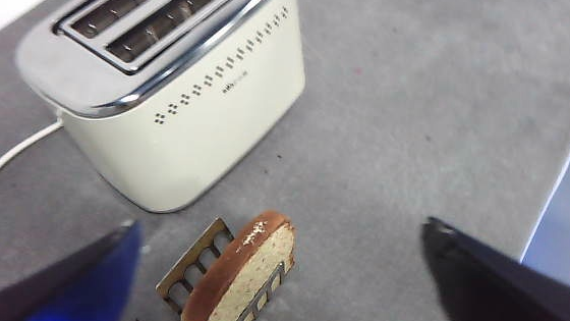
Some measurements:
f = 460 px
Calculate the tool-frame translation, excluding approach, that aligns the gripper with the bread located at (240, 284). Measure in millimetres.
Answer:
left by 29 millimetres; down by 133 millimetres
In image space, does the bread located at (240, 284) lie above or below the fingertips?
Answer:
below
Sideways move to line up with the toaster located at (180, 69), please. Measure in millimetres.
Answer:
left by 81 millimetres
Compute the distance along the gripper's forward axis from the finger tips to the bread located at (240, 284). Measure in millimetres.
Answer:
149 millimetres
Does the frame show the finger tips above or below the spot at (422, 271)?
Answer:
above
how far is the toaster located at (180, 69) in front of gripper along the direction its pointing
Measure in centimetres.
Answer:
25 centimetres
